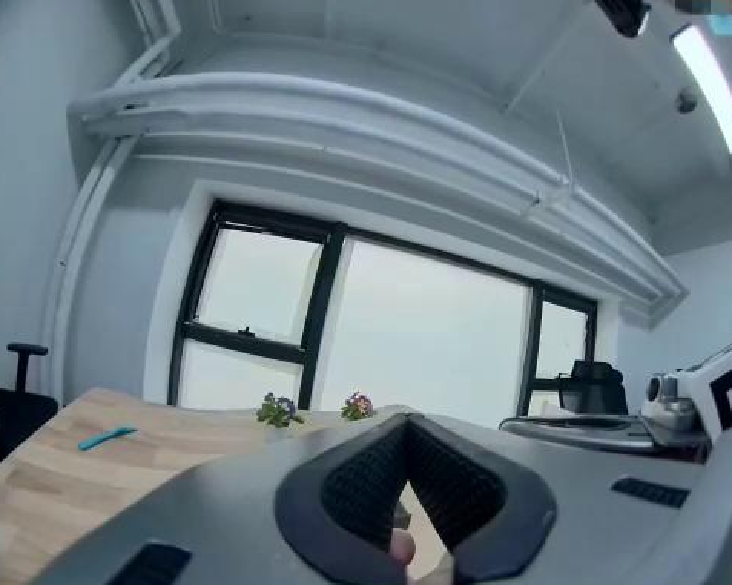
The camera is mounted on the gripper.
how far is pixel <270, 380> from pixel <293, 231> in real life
0.96 m
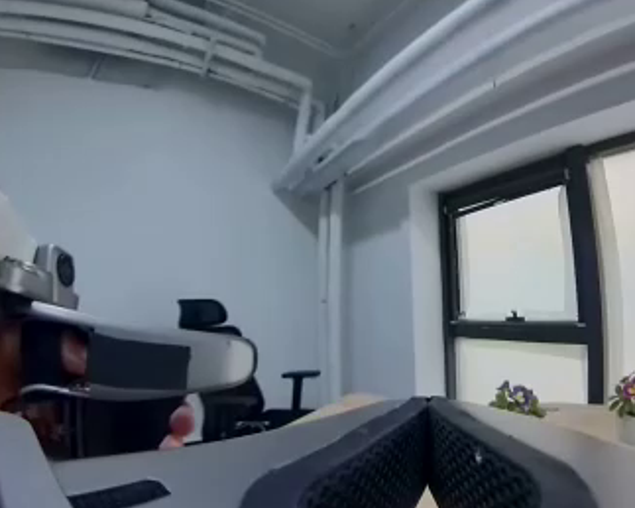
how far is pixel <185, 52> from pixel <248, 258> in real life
1.54 m
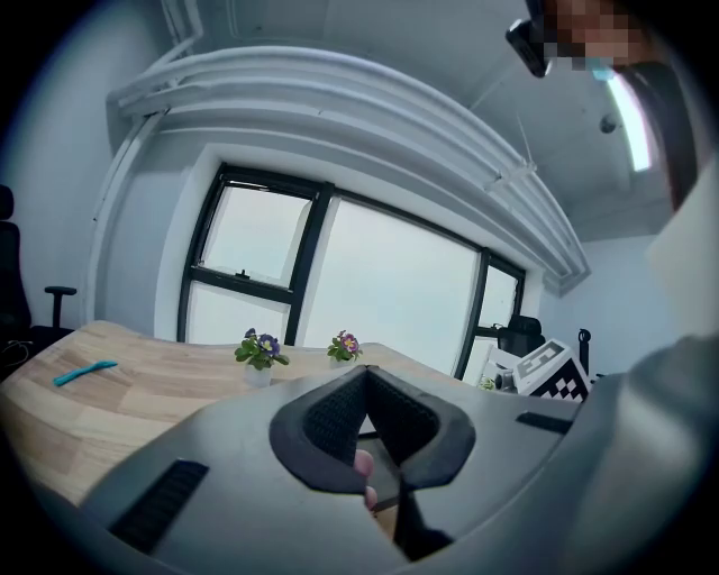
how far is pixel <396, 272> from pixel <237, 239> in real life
1.25 m
